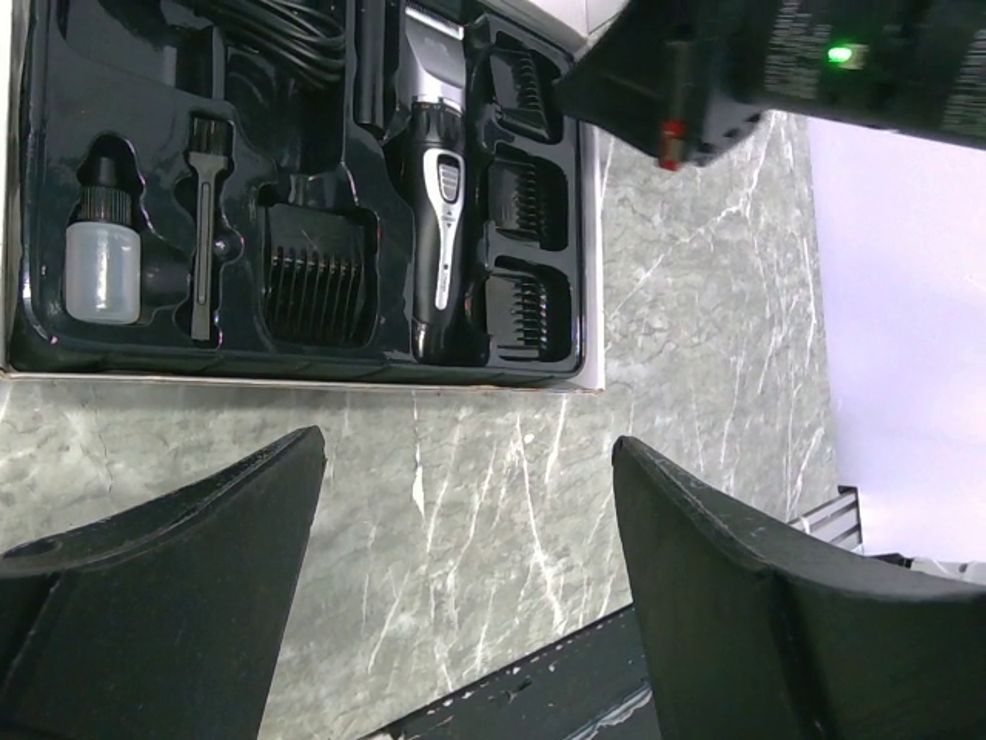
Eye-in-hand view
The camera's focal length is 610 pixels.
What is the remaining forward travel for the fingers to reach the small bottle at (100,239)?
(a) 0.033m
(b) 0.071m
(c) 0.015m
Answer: b
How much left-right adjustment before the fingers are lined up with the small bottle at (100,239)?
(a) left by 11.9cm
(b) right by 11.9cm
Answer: a
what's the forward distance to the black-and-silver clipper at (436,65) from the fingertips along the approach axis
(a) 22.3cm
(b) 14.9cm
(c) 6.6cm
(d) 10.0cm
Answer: a
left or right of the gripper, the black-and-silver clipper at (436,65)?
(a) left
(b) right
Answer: a
